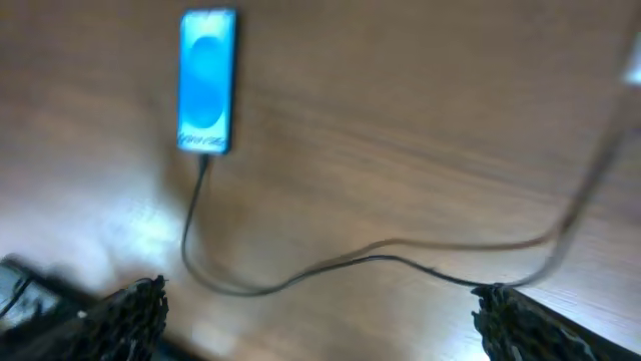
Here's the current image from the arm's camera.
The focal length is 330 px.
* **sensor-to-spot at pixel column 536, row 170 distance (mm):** 277
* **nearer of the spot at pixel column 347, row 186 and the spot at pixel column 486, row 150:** spot at pixel column 486, row 150
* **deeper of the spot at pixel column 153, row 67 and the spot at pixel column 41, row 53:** spot at pixel column 41, row 53
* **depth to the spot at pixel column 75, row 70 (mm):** 468
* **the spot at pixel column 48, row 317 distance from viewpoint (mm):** 458
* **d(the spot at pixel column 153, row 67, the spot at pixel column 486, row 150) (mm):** 401
